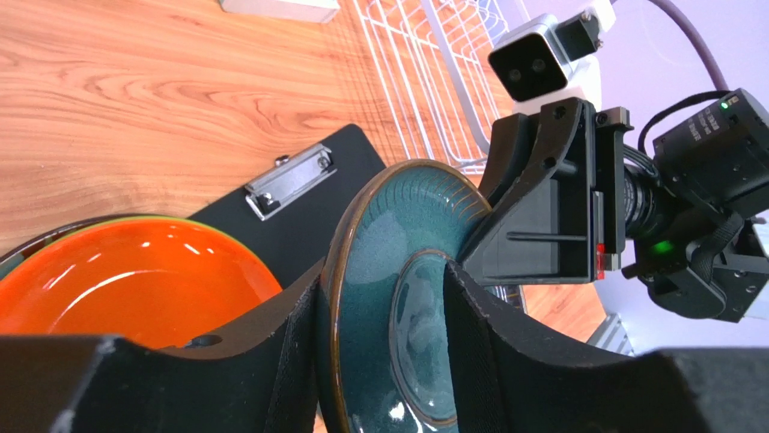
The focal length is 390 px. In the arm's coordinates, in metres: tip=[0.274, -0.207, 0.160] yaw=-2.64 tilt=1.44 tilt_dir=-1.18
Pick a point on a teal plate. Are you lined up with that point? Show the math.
Teal plate: pixel (417, 209)
Where the gripper would land if it went straight down: (388, 269)
Gap right in the image ≈ 0.003 m
Gap up in the image ≈ 0.021 m
Image right, in the arm's axes = (cos(yaw), sin(yaw)) = (cos(-2.64), sin(-2.64)) = (-0.877, -0.481)
Image up, in the arm's axes = (-sin(yaw), cos(yaw)) = (0.481, -0.877)
Move = gap right × image right + gap up × image up = 0.003 × (-0.877, -0.481) + 0.021 × (0.481, -0.877) = (0.007, -0.020) m
New position = tip + move = (0.274, -0.207) + (0.007, -0.020) = (0.281, -0.227) m
Distance to move = √(0.007² + (-0.020)²) = 0.021 m
Lined up (within 0.02 m)? 0.021 ≥ 0.02, so no
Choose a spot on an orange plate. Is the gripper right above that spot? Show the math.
Orange plate: pixel (148, 278)
Where the gripper would land if it went straight down: (388, 269)
Gap right in the image ≈ -0.057 m
Gap up in the image ≈ 0.020 m (measured in the arm's xy plane; from this camera angle, the point appears below the landing spot)
Image right, in the arm's axes = (cos(yaw), sin(yaw)) = (cos(-2.64), sin(-2.64)) = (-0.877, -0.481)
Image up, in the arm's axes = (-sin(yaw), cos(yaw)) = (0.481, -0.877)
Move = gap right × image right + gap up × image up = -0.057 × (-0.877, -0.481) + 0.020 × (0.481, -0.877) = (0.060, 0.010) m
New position = tip + move = (0.274, -0.207) + (0.060, 0.010) = (0.334, -0.197) m
Distance to move = √(0.060² + 0.010²) = 0.061 m
Lined up (within 0.02 m)? 0.061 ≥ 0.02, so no
